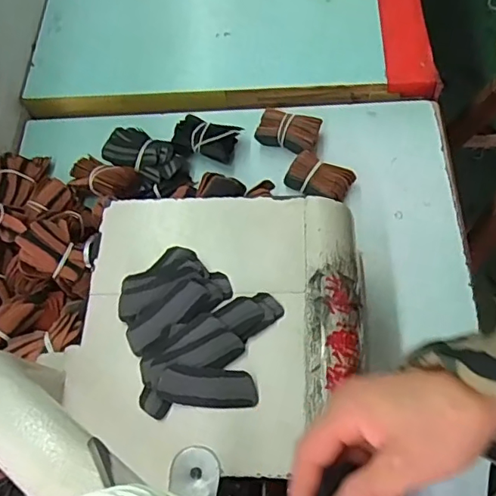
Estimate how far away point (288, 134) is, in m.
0.62
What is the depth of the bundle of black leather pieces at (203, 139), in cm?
63.5
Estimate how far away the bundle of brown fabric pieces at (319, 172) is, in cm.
60.6
